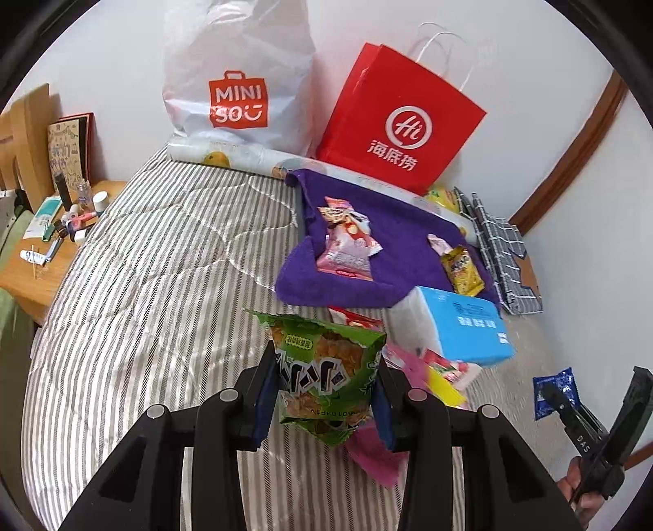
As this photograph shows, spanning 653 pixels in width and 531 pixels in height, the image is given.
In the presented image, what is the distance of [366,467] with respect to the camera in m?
0.151

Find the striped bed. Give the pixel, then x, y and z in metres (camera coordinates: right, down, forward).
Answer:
(155, 286), at (-0.153, 0.002, 0.195)

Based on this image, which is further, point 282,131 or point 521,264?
point 521,264

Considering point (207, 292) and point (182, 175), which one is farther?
point (182, 175)

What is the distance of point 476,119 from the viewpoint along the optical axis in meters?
0.317

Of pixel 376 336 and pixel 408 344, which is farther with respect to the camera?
pixel 408 344

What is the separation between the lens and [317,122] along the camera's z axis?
17.23 inches

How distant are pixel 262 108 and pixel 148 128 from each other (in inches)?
12.90

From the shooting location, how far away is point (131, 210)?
23.0 centimetres

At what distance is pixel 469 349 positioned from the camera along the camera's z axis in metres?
0.212

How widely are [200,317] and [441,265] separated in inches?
14.47

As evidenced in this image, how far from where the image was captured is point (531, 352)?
1.224 ft

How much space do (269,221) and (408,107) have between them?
0.992 ft

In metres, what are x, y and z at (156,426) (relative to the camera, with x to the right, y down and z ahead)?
(-0.050, 0.043, 0.054)

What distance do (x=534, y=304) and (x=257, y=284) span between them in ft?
2.079

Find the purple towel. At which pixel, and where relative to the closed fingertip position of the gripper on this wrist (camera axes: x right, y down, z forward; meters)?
(403, 241), offset (0.133, -0.103, 0.257)

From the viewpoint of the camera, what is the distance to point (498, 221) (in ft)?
1.873

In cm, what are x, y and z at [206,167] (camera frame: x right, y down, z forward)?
(-17.6, -17.9, 32.6)

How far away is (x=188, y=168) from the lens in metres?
0.311

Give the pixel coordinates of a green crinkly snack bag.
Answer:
[326,375]
